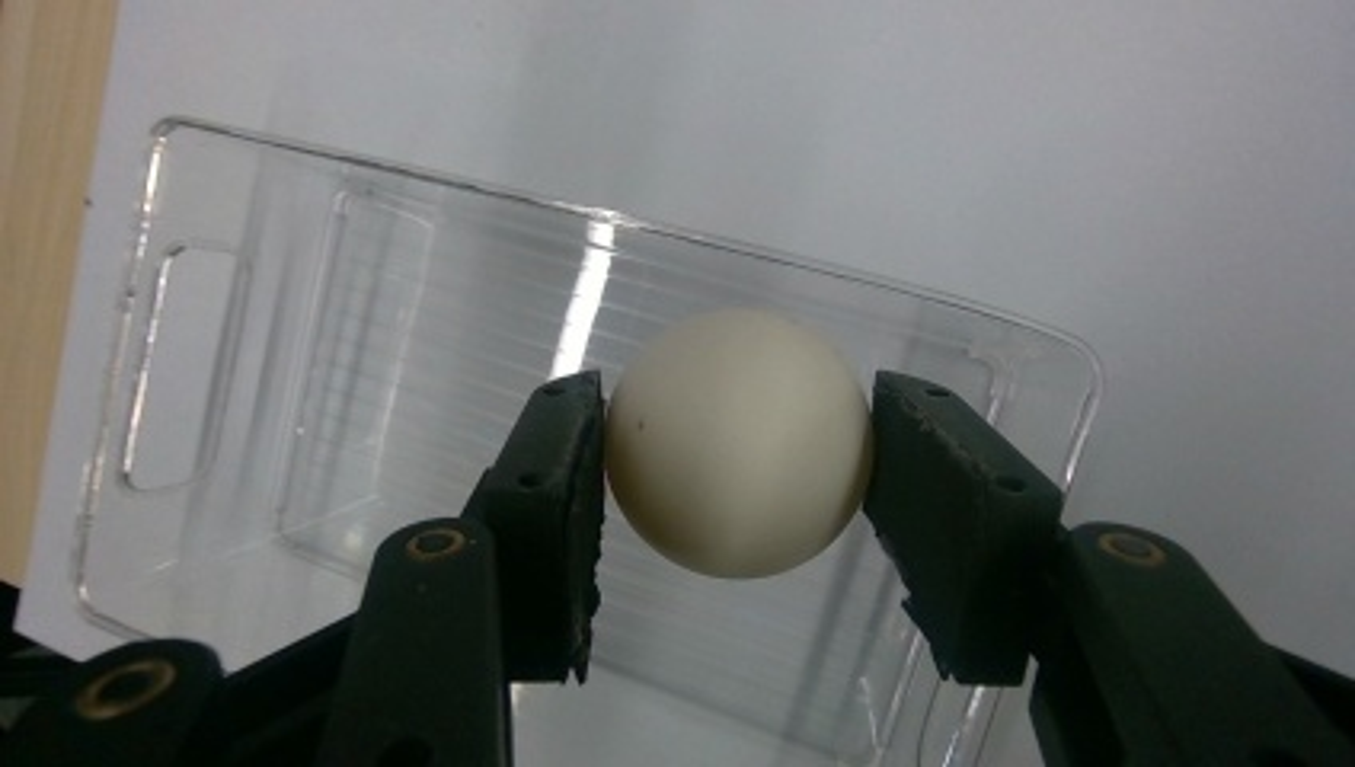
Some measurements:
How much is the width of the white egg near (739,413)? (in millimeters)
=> Approximately 37 mm.
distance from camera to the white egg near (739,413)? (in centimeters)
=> It's 9.3 cm away.
